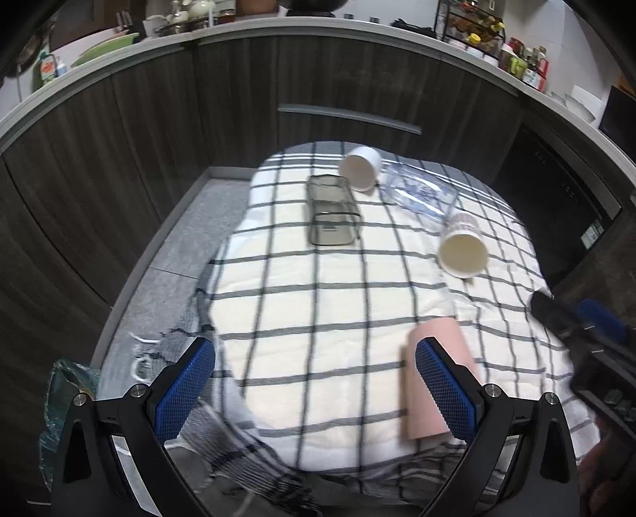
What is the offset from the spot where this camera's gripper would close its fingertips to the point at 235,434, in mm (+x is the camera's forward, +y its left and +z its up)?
(21, 62, -94)

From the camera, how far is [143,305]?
29.95 inches

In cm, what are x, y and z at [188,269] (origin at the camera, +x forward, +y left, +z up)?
(87.6, 50.1, 0.3)

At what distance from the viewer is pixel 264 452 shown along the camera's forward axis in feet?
0.516

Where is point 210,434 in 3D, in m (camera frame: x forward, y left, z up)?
(0.141, 0.078, -0.123)

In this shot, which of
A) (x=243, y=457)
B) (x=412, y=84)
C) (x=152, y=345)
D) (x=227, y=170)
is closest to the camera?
(x=243, y=457)

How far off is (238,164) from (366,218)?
3.239 feet

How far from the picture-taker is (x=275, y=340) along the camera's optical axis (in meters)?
0.244

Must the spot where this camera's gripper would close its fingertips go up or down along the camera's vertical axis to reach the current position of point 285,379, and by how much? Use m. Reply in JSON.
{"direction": "down", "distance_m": 0.072}

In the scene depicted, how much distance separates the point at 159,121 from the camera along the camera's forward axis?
0.656 metres

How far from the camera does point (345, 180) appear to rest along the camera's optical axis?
1.100ft

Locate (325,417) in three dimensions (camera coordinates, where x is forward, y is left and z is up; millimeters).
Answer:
(200, -10, -139)

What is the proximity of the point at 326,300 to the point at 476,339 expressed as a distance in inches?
7.89

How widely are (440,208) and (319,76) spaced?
760 mm

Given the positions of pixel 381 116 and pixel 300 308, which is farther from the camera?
pixel 381 116

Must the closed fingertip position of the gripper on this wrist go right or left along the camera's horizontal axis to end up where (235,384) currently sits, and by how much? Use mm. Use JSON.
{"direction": "left", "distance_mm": 73}

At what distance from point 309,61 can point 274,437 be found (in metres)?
1.047

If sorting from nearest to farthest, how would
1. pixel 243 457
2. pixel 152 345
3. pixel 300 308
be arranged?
pixel 243 457 → pixel 152 345 → pixel 300 308

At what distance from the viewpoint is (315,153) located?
0.479 m

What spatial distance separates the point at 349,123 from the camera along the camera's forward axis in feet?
2.820

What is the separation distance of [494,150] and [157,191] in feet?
4.692

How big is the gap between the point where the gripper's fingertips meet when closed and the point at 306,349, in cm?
12.0

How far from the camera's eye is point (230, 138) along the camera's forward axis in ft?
3.239

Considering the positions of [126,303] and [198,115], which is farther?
[198,115]

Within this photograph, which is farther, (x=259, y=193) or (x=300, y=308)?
(x=259, y=193)

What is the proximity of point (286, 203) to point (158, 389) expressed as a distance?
1.117 ft

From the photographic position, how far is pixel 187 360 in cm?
8.4
